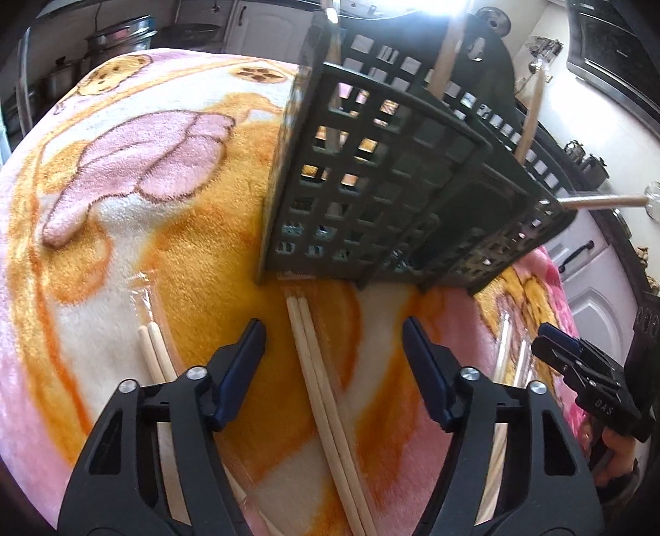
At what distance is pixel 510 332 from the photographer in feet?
0.590

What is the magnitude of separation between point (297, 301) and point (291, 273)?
0.016 m

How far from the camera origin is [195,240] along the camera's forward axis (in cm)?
12.7

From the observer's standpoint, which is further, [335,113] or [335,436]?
[335,436]

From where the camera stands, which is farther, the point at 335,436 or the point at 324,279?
the point at 324,279

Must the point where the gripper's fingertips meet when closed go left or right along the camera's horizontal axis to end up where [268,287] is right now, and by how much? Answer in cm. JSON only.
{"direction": "left", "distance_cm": 3.1}

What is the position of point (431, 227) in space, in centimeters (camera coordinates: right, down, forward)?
(4.7, -1.7, 11.1)

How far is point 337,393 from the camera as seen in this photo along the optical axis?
112 mm

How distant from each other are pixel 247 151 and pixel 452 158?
161mm

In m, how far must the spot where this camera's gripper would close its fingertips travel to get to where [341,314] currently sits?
0.011

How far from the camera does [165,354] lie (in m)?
0.090

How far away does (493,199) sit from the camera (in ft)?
0.313

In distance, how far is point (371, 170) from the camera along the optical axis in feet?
0.262

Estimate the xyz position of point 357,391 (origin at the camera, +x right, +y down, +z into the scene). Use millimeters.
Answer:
(14, 64, 115)

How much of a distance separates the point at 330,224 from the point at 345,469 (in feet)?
0.370

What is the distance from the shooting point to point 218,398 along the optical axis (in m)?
0.065

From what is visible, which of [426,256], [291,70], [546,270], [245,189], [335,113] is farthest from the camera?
[291,70]

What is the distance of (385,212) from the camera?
101 mm

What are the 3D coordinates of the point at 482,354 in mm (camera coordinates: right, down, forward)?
(116, 69, 158)

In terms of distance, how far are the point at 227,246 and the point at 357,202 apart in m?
0.079

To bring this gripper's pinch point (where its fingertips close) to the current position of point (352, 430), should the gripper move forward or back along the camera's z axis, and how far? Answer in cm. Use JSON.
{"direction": "back", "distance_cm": 2.7}

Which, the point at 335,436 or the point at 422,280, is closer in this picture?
the point at 335,436

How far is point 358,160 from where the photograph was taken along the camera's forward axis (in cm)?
7.6

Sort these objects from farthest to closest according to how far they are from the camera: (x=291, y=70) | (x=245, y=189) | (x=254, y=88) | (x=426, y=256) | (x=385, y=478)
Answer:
(x=291, y=70) → (x=254, y=88) → (x=245, y=189) → (x=426, y=256) → (x=385, y=478)

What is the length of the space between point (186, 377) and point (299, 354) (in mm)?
57

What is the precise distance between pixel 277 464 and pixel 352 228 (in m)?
0.110

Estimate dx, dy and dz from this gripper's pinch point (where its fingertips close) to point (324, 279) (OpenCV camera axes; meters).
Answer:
(-0.003, -0.026, 0.013)
